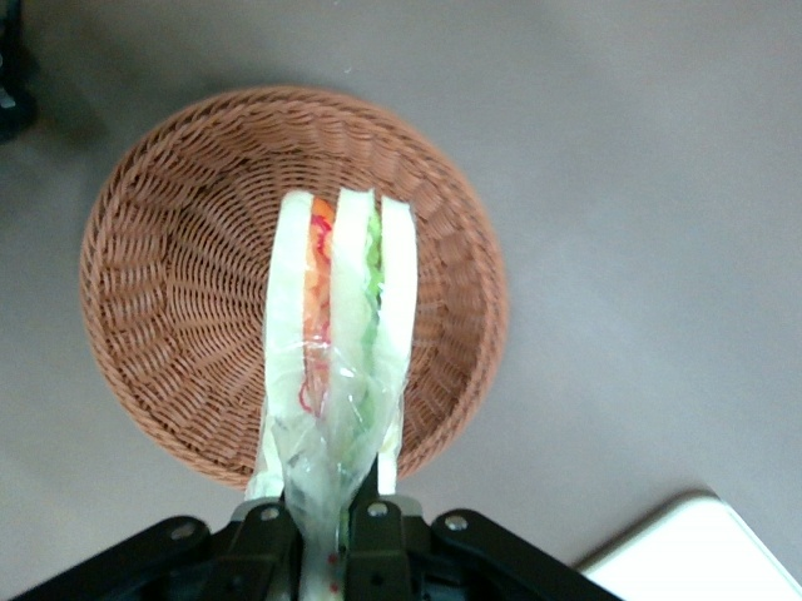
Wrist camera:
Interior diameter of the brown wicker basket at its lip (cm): 26.9
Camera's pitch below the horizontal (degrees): 76
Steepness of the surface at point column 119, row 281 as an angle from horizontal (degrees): 64
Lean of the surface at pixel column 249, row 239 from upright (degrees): 83
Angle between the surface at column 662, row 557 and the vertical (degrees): 89
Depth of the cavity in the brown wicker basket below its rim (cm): 4.4
